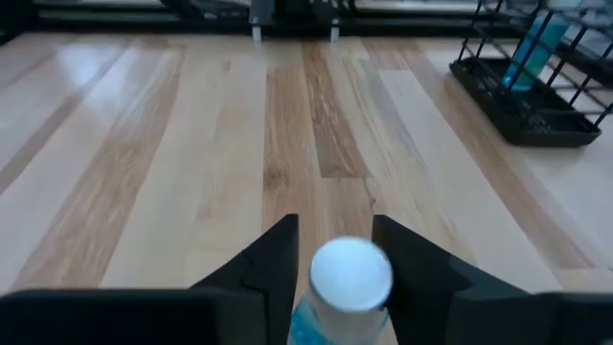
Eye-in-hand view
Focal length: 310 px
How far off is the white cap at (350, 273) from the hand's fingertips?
about 30 millimetres
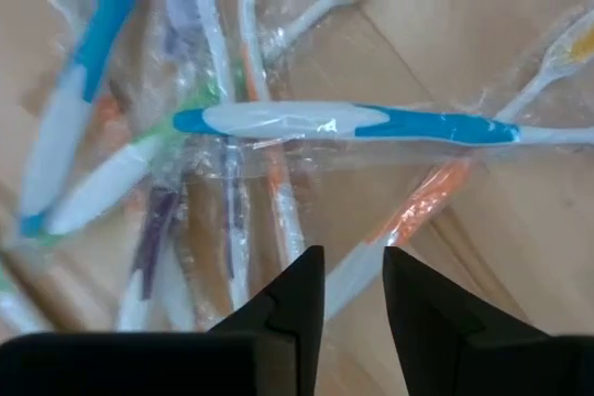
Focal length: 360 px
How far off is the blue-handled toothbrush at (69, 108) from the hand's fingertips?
about 119 millimetres
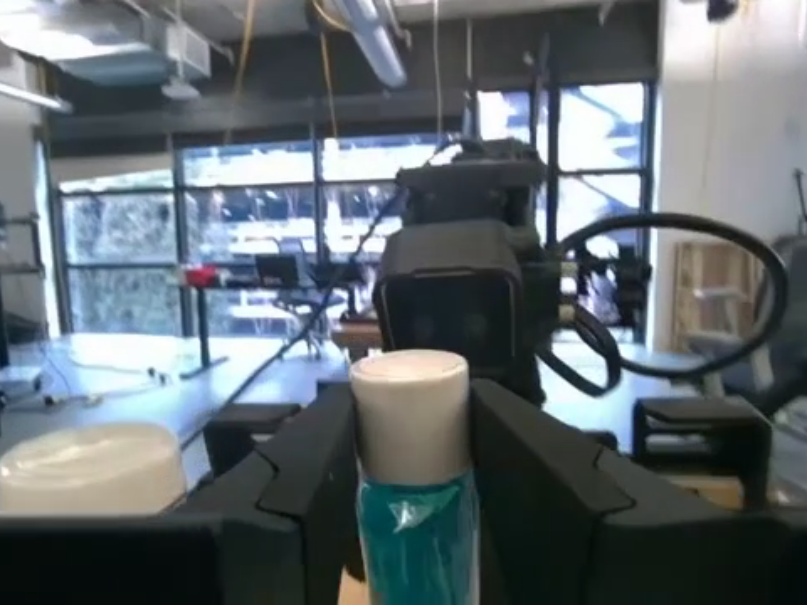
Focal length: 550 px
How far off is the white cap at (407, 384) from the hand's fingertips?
about 17 millimetres
